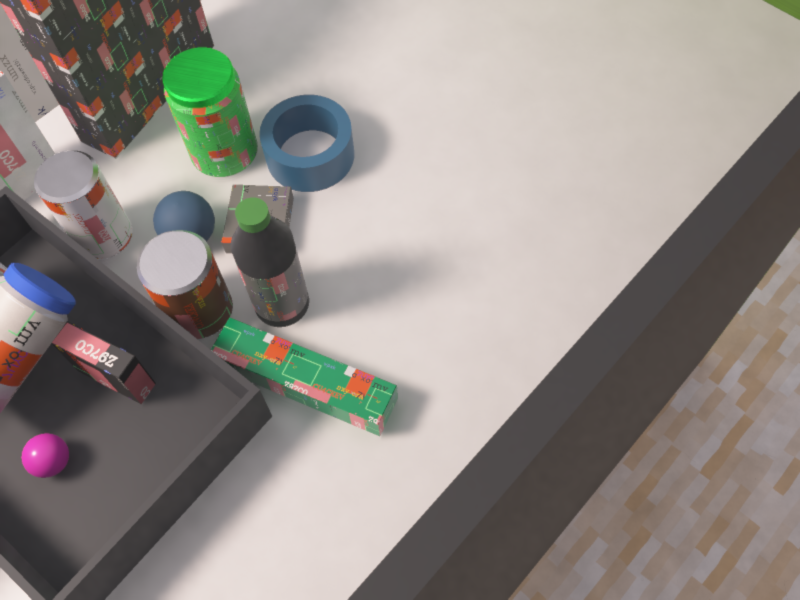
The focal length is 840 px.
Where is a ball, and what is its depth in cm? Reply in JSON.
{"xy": [184, 214], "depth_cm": 90.6}
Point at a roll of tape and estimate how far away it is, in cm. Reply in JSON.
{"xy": [300, 121], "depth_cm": 101.5}
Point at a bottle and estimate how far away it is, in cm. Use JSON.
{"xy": [269, 265], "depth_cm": 79.8}
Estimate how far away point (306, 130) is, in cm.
103.2
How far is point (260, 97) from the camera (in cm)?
106.0
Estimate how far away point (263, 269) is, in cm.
79.9
